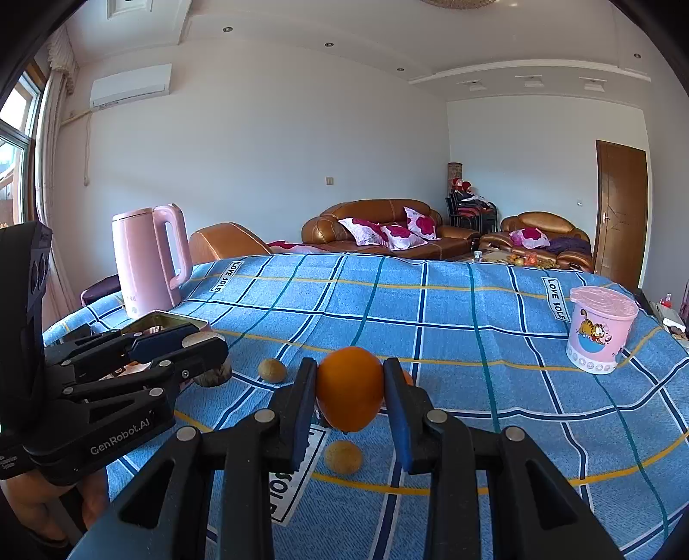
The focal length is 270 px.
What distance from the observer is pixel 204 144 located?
183.7cm

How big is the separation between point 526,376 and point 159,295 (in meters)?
0.610

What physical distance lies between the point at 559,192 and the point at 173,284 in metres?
4.308

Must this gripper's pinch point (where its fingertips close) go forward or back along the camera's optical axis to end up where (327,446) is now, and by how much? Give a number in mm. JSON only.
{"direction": "forward", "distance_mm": 55}

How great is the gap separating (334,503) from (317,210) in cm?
283.1

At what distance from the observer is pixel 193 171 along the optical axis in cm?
185.9

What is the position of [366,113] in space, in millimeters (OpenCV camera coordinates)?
(231, -2309, 2745)

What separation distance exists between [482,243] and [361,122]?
2138mm

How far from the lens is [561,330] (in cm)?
29.0

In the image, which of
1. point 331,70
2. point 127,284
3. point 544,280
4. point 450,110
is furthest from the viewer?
point 450,110

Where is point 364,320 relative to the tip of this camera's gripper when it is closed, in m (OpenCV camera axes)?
(0.021, -0.003, 0.235)

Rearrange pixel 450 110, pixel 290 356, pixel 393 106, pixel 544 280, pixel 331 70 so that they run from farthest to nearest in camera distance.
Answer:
pixel 450 110 > pixel 393 106 > pixel 331 70 > pixel 544 280 > pixel 290 356

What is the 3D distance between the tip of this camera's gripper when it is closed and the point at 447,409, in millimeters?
130

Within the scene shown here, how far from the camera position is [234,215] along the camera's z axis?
7.272ft

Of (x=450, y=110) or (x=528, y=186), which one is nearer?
(x=528, y=186)

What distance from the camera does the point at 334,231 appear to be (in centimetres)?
246.7

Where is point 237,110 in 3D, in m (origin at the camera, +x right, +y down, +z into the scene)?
(-1.055, -1.771, 1.894)

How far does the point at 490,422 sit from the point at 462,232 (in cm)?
341.9

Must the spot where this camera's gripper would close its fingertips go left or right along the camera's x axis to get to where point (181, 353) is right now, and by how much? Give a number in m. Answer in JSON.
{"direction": "left", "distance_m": 0.095}

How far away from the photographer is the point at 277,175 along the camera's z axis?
236.9 cm

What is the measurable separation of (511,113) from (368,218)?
10.043ft

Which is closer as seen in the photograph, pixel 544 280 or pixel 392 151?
pixel 544 280

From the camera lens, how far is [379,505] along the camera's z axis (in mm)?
131

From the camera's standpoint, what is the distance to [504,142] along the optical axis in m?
3.075

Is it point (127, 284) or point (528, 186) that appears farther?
point (528, 186)

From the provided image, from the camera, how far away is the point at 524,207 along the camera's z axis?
3.170 meters

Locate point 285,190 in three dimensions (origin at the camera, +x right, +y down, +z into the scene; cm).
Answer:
(-62.9, -106.5, 246.0)
